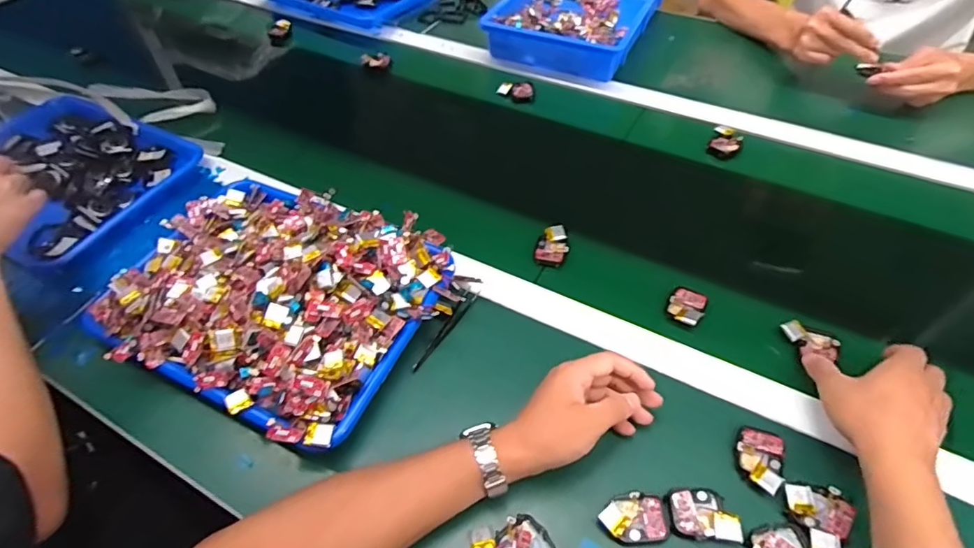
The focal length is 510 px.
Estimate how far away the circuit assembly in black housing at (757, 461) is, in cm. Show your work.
Edges: (766, 431), (766, 493)
Physical size: about 5.4 cm
Size in the image = 493 - 431 = 62 px
Distance from the camera = focal length * physical size / size in the image = 510 * 5.4 / 62 = 44.4 cm
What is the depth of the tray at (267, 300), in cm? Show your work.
Edges: (117, 272), (372, 399)
Physical size: about 30.0 cm
Size in the image = sqrt((372 - 117)^2 + (399 - 272)^2) = 285 px
Distance from the camera = focal length * physical size / size in the image = 510 * 30.0 / 285 = 53.7 cm
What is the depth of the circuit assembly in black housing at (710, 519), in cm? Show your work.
Edges: (670, 512), (739, 518)
Physical size: about 5.7 cm
Size in the image = sqrt((739 - 670)^2 + (518 - 512)^2) = 69 px
Distance from the camera = focal length * physical size / size in the image = 510 * 5.7 / 69 = 42.1 cm
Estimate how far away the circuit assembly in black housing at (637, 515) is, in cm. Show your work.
Edges: (597, 518), (666, 518)
Physical size: about 5.7 cm
Size in the image = 666 - 597 = 69 px
Distance from the camera = focal length * physical size / size in the image = 510 * 5.7 / 69 = 42.1 cm
